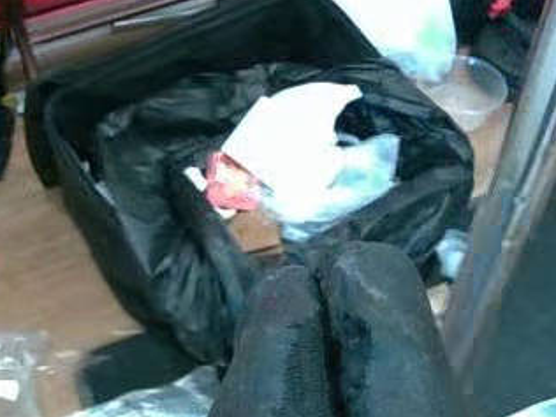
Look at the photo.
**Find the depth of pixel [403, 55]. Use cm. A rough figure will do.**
124 centimeters

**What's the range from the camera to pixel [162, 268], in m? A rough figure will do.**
0.74 meters

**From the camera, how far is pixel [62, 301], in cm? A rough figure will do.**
95 centimeters

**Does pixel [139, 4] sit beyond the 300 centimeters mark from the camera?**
no

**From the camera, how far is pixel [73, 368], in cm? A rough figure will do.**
89 centimeters

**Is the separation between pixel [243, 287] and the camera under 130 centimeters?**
yes

